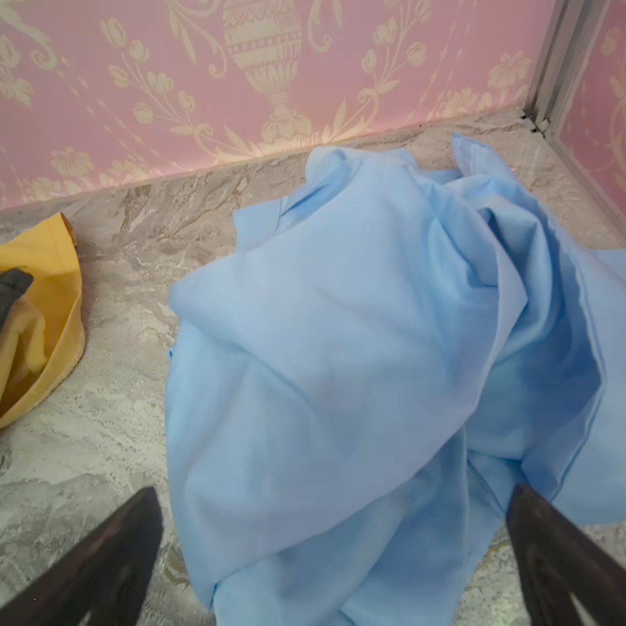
(1) Fingertips: closer than 210 millimetres to the yellow cloth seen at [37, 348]? Answer in JSON.
Solution: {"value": false}
